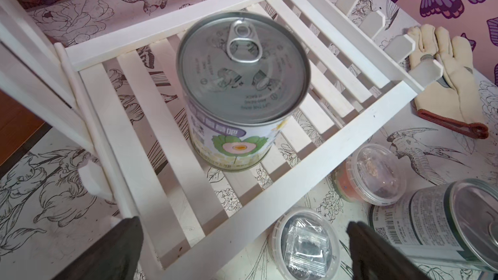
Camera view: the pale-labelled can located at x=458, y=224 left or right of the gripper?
right
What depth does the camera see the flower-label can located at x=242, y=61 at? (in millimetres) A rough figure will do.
122
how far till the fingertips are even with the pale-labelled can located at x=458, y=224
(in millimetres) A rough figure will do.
66
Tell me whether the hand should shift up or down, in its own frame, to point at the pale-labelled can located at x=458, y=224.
down
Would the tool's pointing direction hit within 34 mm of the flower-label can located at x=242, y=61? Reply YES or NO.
NO.
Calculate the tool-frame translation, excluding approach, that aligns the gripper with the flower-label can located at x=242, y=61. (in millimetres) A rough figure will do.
left: 2, up: 55
